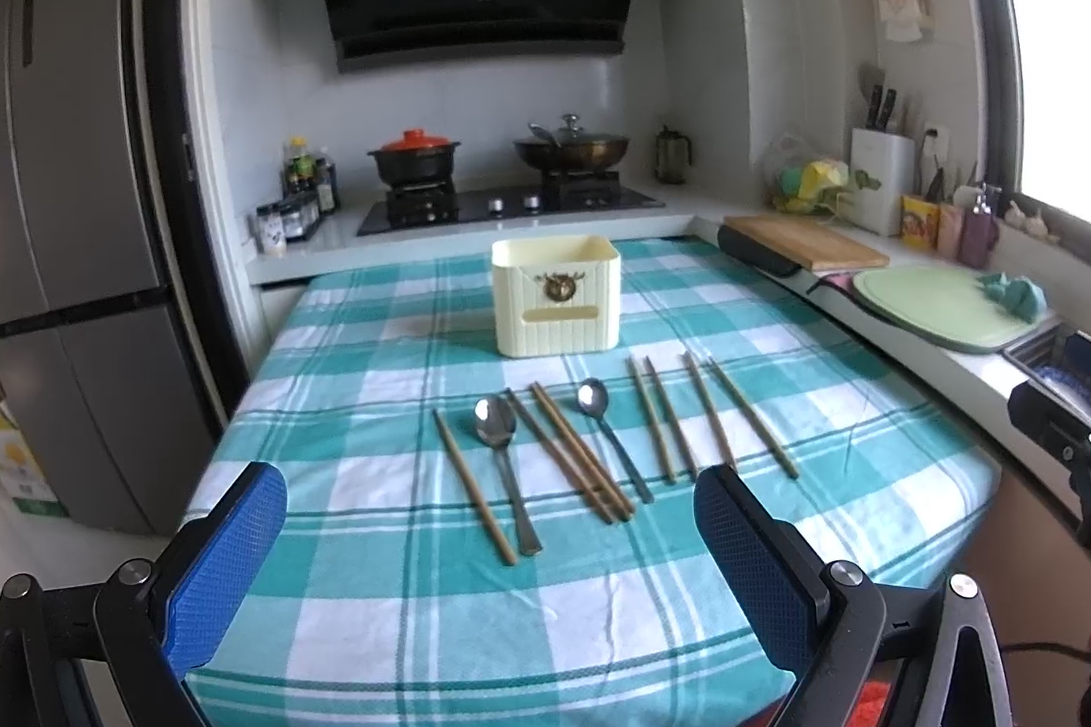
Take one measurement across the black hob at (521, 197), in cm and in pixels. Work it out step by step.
Physical size ≈ 71.6 cm
Edges: (369, 212), (626, 187)
Apparent size = √((626 − 369)² + (212 − 187)²) = 258 px
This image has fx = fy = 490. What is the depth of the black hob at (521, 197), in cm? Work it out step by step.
Depth = focal length × physical size / apparent size = 490 × 71.6 / 258 = 136.0 cm
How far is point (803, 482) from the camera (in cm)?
36.9
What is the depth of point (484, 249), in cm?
103.8
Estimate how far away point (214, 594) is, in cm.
7.3
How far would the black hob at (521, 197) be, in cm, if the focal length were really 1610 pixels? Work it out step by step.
Depth = focal length × physical size / apparent size = 1610 × 71.6 / 258 = 446.8 cm
